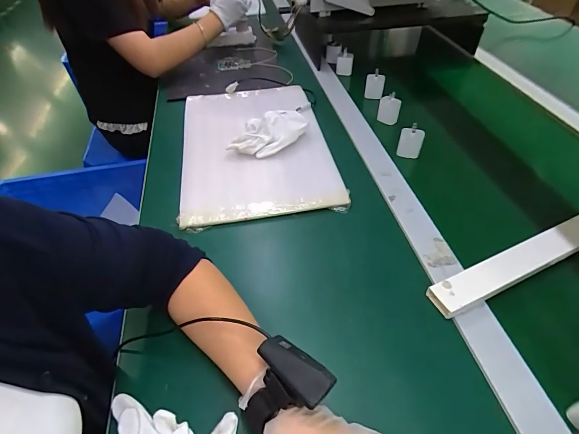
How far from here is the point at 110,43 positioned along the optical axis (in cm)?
76.4

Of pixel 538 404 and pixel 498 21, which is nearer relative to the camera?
pixel 538 404

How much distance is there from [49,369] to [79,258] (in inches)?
3.38

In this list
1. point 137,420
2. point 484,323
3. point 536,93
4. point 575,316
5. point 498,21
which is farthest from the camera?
point 498,21

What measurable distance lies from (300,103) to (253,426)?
1.980ft

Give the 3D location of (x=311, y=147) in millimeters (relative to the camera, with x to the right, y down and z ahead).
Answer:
(41, -132, 630)

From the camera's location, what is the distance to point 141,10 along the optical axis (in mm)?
813

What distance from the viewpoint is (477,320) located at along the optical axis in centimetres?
41.0

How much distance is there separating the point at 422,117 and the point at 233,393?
75.2cm

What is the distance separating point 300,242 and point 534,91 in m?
0.69

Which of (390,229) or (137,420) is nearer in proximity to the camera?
(137,420)

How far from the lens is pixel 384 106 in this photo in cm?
71.8

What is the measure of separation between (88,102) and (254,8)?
590mm

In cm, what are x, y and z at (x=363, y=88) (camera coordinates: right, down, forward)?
(18.1, -31.7, 82.3)

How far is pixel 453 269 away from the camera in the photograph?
464 millimetres

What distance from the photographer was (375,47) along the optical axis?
1.08 meters

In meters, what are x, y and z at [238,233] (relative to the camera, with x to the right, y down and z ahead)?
(-0.081, 0.026, 0.528)

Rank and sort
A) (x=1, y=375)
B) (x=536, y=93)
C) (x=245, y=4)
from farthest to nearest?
(x=245, y=4) > (x=536, y=93) > (x=1, y=375)

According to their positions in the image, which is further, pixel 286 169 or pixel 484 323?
pixel 286 169

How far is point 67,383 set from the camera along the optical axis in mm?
273

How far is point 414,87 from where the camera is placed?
0.82 meters

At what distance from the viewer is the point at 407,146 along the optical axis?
2.114ft

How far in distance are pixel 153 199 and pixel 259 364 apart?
645 millimetres
